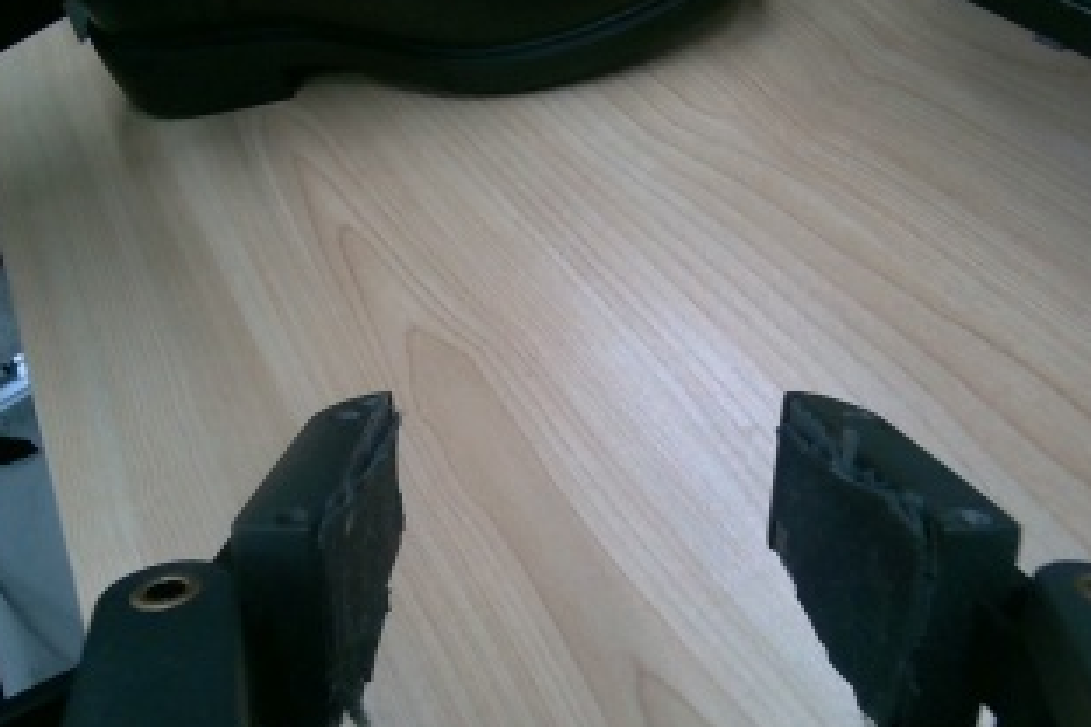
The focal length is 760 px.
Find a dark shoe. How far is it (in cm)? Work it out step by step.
Pixel: (204, 50)
Opposite edges: (99, 52), (648, 52)
Span in the image = 648 − 99 = 549 px
Real span ≈ 22.6 cm
Depth = focal length × real span / span in the image = 760 × 22.6 / 549 = 31.3 cm
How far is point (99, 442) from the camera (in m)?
0.255
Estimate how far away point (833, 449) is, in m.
0.085
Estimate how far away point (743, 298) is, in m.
0.225
